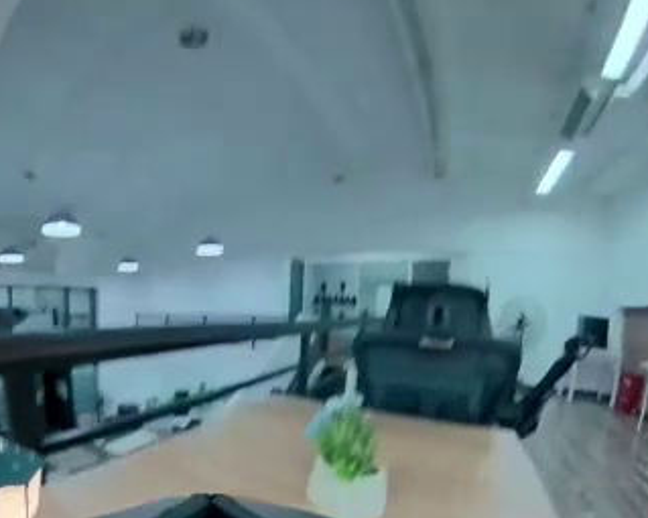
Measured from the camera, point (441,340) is 35 in away.
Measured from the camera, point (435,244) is 208 in away.
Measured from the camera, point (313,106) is 147 in away.
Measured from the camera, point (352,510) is 14 in away.
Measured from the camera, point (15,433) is 13 in away.
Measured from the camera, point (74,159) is 138 in away.
